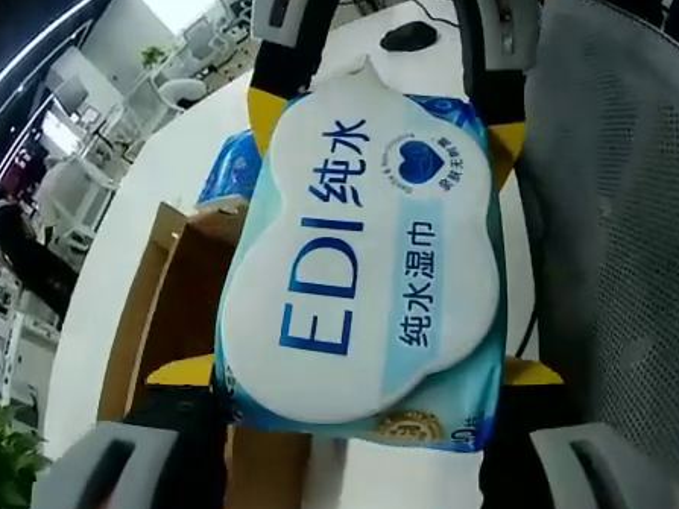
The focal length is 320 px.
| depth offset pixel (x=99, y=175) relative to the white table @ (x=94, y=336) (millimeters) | 1377 |
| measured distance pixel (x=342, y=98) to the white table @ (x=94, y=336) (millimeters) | 747 |
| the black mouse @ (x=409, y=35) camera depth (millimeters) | 411 |
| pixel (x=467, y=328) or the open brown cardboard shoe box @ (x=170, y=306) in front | pixel (x=467, y=328) |
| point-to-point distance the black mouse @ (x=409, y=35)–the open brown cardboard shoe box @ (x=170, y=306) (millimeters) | 500 |
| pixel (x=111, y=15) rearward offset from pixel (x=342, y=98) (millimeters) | 3245 |
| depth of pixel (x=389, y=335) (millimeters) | 76 |
